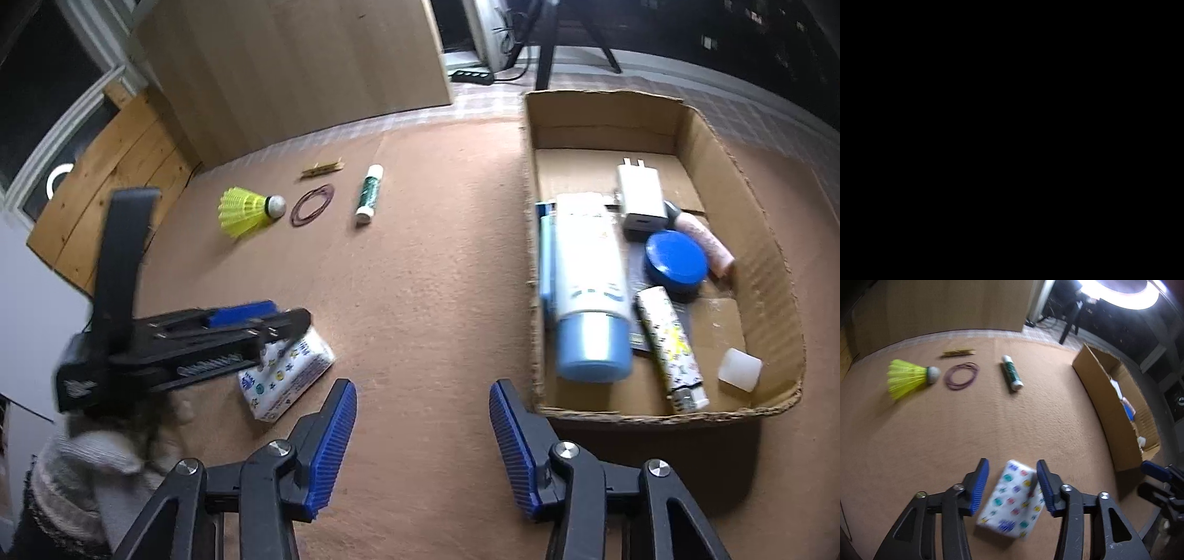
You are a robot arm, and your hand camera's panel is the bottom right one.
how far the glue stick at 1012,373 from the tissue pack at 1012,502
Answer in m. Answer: 0.172m.
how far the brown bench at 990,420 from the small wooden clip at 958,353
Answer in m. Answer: 0.148m.
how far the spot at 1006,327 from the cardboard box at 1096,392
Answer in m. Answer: 0.264m.
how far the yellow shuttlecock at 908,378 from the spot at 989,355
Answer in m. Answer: 0.148m.
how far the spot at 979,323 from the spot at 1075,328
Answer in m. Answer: 0.358m.
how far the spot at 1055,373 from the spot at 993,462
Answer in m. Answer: 0.198m.
